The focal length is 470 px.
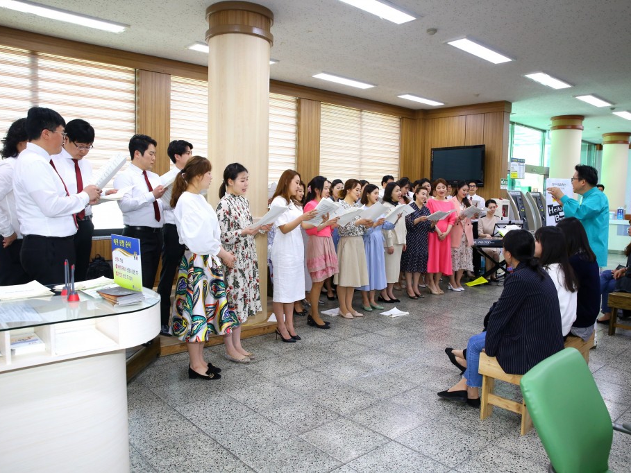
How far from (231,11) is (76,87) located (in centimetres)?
267

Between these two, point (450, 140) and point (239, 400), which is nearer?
point (239, 400)

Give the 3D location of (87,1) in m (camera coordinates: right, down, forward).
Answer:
(-2.34, -2.41, 4.86)

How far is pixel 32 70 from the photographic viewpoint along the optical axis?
19.2 feet

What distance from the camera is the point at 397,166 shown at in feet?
35.9

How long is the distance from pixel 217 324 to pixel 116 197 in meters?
1.15

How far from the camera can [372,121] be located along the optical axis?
10229 millimetres

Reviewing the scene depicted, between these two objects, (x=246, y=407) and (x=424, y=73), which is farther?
(x=424, y=73)

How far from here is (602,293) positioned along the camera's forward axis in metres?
5.64

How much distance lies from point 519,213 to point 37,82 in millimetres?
8668

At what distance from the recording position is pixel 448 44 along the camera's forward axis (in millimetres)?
6226

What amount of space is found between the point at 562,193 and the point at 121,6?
4890 mm

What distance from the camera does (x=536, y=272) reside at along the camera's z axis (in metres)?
2.69

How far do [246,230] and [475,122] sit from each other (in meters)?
8.06

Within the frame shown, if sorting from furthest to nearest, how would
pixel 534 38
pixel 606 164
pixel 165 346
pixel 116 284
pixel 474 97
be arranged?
pixel 606 164
pixel 474 97
pixel 534 38
pixel 165 346
pixel 116 284

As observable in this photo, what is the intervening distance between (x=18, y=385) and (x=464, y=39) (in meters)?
6.09

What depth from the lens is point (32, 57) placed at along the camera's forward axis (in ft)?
19.3

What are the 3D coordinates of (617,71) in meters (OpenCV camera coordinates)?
(4.72, -2.59, 7.47)

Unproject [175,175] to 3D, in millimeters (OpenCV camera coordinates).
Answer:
(-1099, -484, 3731)

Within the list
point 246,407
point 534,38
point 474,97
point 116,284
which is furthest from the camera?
point 474,97

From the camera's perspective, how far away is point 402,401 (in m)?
3.25

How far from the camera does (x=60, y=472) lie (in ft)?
6.03

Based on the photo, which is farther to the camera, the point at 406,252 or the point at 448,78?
the point at 448,78
